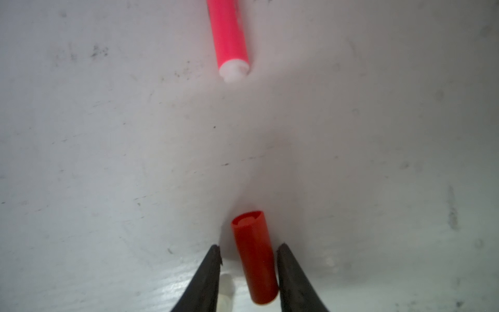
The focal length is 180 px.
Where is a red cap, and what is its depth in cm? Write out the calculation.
Pixel: (250, 230)
Edges: (242, 261), (273, 253)
Size in pixels = √((273 - 242)² + (261 - 253)²) = 32 px
Physical size ≈ 1.7 cm
Distance from the camera = focal length · physical size / size in pixels = 180 · 1.7 / 32 = 9.6 cm
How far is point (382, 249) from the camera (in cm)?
9.2
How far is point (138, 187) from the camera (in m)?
0.100
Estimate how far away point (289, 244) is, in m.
0.096
